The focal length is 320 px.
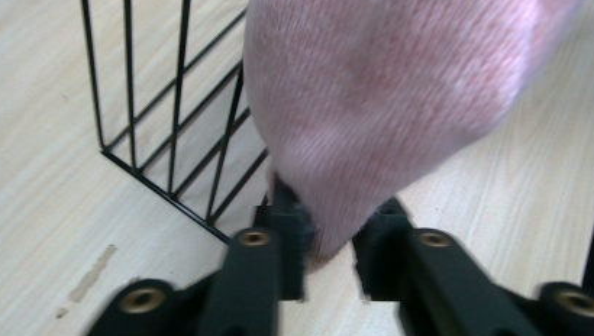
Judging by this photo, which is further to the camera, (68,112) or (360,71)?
(68,112)

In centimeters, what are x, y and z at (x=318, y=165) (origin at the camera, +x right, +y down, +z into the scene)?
(0.5, -0.1, 8.2)

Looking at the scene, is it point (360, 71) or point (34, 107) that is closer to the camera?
point (360, 71)

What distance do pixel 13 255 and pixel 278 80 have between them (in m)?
0.230

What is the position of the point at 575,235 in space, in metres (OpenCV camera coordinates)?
(0.211, 0.051, 0.236)

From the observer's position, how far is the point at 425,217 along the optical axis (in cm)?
23.3

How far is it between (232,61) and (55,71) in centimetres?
14.1

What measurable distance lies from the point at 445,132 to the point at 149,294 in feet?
0.220

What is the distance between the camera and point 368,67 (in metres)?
0.070

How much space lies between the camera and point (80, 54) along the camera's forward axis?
0.259m

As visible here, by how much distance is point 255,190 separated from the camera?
23.0 centimetres

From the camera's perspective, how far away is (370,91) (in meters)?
0.071

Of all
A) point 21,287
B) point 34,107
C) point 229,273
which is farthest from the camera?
point 34,107

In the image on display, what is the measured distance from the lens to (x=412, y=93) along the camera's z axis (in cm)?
6.5

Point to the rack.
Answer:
[170,141]

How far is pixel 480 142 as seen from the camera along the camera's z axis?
0.846 feet

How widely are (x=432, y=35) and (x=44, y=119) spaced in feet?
0.922

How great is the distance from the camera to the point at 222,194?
8.94 inches
